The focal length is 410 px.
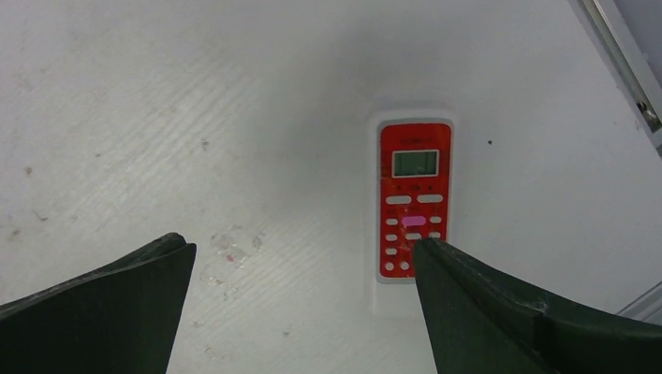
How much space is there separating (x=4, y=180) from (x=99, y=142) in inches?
2.48

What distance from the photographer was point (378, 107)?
24.9cm

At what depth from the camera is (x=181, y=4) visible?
222 mm

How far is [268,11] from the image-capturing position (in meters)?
0.229

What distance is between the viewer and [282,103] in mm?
242

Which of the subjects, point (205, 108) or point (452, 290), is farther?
point (205, 108)

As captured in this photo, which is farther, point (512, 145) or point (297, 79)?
point (512, 145)

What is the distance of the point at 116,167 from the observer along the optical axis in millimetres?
238

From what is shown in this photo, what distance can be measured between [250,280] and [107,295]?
7.33 inches

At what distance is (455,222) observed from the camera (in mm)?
273

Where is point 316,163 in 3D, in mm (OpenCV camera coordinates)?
(-9, -15, 253)

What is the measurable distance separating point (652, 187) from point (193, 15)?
0.316 meters

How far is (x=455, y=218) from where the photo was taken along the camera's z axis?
0.894ft

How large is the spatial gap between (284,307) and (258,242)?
1.95 inches

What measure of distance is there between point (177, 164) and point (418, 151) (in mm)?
144

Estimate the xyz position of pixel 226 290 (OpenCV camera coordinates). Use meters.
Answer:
(-0.069, 0.069, 0.265)

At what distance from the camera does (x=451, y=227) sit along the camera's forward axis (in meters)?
0.274

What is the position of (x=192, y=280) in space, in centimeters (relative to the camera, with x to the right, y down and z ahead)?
(-9.1, 6.1, 26.0)

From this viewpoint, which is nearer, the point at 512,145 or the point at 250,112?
the point at 250,112

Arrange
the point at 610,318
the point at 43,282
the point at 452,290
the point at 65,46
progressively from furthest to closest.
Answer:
the point at 43,282
the point at 65,46
the point at 452,290
the point at 610,318

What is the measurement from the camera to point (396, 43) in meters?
0.242

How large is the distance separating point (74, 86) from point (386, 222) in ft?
0.653

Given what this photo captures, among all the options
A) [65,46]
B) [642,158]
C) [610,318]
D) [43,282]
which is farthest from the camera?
[642,158]
